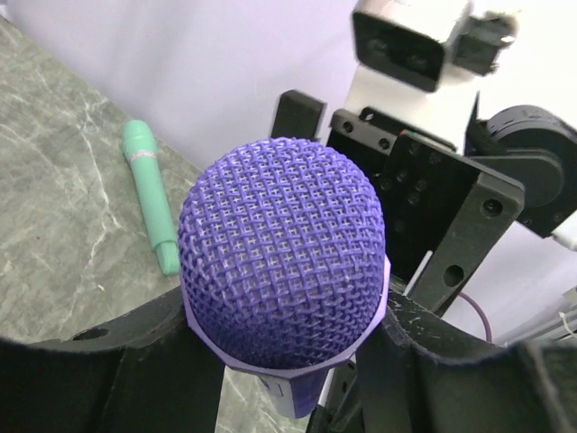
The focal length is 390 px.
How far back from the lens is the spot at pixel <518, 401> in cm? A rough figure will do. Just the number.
3

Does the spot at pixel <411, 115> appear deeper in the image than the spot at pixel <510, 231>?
no

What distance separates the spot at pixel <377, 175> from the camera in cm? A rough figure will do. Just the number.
19

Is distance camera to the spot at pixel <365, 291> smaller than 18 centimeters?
yes

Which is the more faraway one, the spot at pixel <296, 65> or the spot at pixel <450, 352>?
spot at pixel <296, 65>

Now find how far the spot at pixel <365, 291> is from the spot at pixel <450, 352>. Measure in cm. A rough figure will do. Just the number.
2

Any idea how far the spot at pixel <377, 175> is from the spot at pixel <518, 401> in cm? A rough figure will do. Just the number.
16

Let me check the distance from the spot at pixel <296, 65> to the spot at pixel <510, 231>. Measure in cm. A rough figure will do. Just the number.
40

